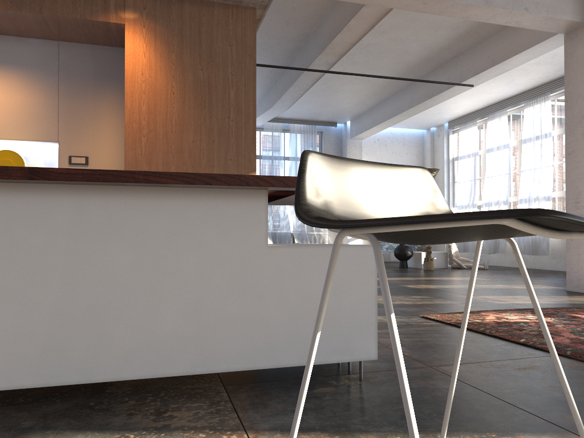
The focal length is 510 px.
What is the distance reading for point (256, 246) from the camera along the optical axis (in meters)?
2.26

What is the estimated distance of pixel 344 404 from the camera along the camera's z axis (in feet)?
6.91

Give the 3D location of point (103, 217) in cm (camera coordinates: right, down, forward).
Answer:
(-86, -5, 207)

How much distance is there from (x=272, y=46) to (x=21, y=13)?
516cm

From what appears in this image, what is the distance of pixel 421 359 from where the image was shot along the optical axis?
2.89m

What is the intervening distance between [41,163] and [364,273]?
3586mm

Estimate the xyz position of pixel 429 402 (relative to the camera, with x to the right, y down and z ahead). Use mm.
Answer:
(488, 725, 2118)

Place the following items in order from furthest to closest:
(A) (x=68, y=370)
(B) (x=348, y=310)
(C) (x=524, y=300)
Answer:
1. (C) (x=524, y=300)
2. (B) (x=348, y=310)
3. (A) (x=68, y=370)

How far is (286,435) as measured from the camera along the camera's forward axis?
1773mm

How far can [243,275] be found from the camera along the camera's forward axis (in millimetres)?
2239

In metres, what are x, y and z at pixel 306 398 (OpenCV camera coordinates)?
(-0.03, 0.73, 2.18)

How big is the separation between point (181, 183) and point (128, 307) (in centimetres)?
56

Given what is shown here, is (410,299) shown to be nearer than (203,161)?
No

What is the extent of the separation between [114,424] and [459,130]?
13319mm

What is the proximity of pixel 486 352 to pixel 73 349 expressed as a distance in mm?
2274

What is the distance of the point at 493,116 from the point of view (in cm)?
1244

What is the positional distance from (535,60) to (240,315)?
9043 mm

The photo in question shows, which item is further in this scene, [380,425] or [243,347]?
[243,347]

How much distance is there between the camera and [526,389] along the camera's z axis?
2307 mm

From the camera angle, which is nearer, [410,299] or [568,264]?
[410,299]

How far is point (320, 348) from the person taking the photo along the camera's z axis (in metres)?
2.34

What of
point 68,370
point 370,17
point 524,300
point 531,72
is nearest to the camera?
point 68,370

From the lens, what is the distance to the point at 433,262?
35.7 ft
